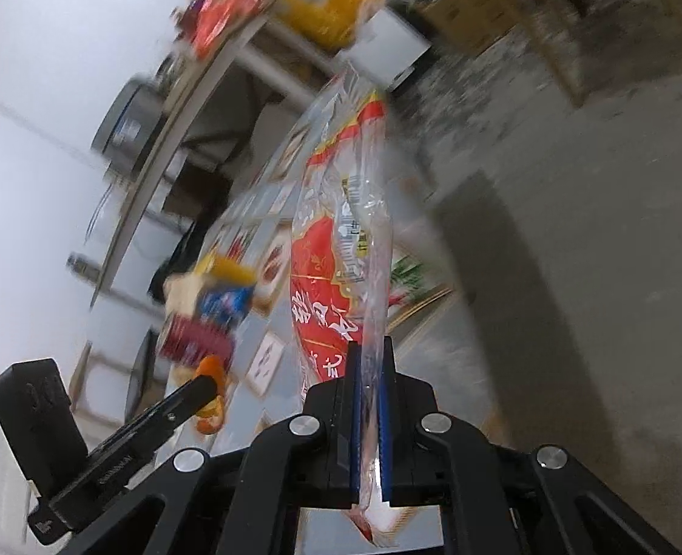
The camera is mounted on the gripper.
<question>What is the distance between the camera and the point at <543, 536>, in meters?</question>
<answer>0.053 m</answer>
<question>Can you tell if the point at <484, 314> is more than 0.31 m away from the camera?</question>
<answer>Yes</answer>
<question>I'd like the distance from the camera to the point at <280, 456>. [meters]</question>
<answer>0.072 m</answer>
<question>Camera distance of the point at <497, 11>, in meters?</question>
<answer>1.026 m</answer>
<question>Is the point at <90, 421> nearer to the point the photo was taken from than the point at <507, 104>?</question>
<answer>No</answer>
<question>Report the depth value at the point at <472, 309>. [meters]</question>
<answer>0.780 m</answer>
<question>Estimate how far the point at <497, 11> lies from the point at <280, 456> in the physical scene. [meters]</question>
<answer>1.497 m</answer>
